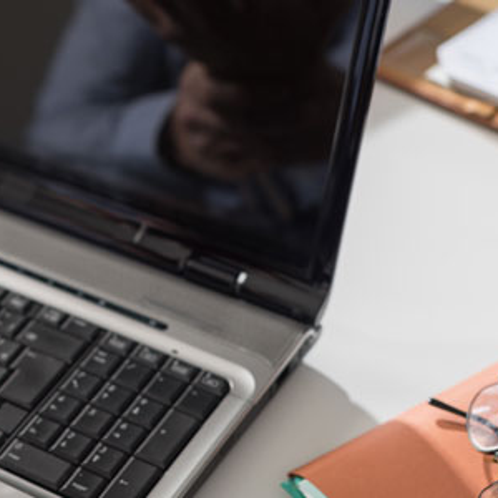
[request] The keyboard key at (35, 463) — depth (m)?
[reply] 0.882 m
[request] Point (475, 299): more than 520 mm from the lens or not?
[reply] yes
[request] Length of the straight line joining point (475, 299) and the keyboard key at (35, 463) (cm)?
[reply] 29.1 cm
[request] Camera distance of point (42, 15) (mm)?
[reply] 951 mm
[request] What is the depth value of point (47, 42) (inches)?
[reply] 37.7 in
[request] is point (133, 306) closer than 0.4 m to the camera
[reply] no
